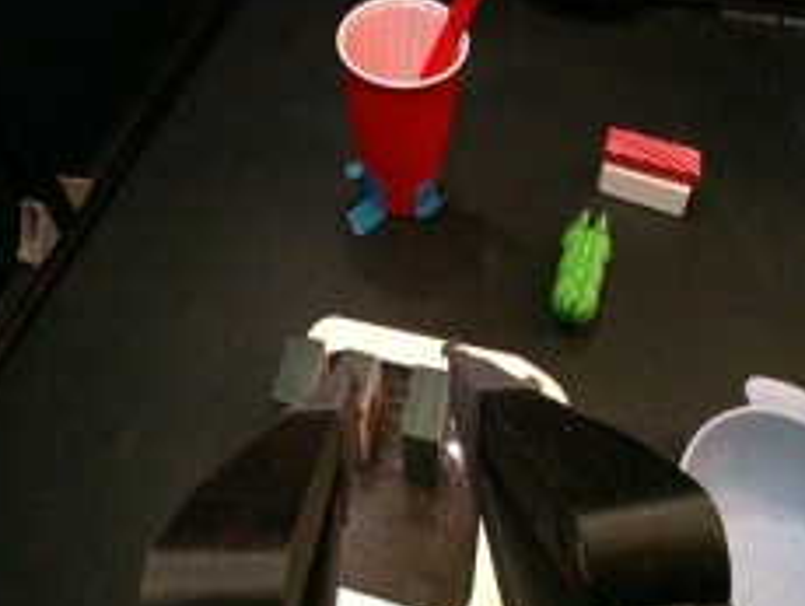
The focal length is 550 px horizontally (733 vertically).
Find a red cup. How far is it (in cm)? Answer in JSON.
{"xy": [404, 120], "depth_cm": 41.6}
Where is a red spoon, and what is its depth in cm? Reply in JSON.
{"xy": [449, 33], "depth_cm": 42.3}
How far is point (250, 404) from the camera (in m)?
0.40
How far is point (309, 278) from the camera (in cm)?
45.1
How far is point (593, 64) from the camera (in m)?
0.57
